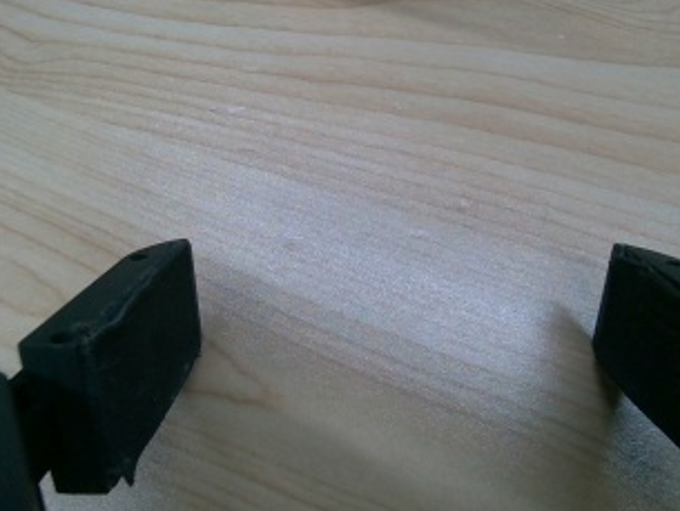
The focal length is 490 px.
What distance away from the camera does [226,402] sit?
0.10m

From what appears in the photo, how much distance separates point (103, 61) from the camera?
0.454 feet

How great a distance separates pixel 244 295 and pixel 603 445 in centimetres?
7.7

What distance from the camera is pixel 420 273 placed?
0.11 metres

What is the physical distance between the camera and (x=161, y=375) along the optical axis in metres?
0.08

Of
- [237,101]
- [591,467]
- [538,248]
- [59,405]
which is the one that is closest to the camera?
[59,405]

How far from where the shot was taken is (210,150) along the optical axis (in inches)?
4.85

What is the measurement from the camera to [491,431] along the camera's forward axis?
92 millimetres

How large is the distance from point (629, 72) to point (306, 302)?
0.11 metres

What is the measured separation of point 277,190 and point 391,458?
0.07 metres

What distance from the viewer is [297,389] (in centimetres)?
9.6

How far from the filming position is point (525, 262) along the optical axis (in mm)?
107

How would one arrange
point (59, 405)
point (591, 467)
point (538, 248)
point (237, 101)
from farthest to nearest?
point (237, 101), point (538, 248), point (591, 467), point (59, 405)

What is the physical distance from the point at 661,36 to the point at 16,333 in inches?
7.25

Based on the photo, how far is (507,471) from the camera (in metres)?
0.09

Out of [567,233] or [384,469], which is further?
[567,233]

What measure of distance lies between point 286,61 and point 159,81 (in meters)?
0.04

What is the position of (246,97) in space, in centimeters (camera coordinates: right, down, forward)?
(-2.5, -4.3, 13.1)

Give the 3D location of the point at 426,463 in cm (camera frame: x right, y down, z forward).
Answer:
(1.6, 3.9, 9.0)

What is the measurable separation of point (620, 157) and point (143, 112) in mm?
124

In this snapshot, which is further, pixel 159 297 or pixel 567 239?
pixel 567 239

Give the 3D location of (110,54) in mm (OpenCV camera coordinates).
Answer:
(-65, -57, 140)

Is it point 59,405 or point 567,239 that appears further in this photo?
point 567,239
